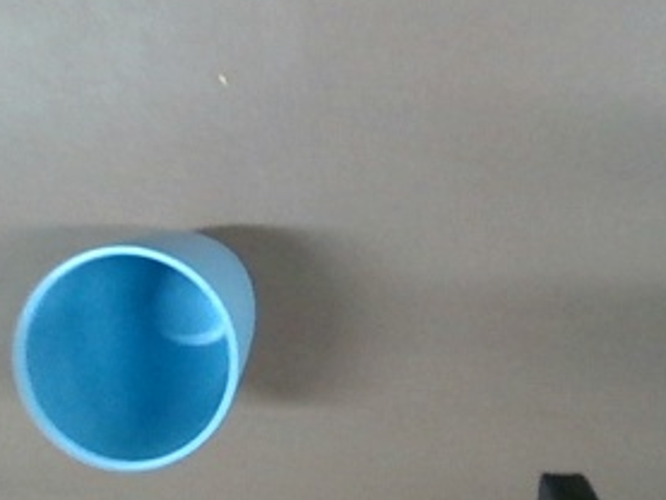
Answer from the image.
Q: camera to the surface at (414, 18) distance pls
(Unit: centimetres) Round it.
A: Depth: 39 cm.
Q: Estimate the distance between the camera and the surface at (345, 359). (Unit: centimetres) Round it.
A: About 42 cm from the camera.
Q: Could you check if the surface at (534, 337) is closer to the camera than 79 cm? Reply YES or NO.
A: YES
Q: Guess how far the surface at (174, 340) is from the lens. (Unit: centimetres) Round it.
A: Approximately 43 cm.
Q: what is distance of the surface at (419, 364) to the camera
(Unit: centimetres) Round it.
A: Its depth is about 42 cm.
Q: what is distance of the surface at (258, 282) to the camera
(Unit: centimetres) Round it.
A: Roughly 42 cm.
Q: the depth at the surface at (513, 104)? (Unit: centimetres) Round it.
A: Looks like 40 cm.
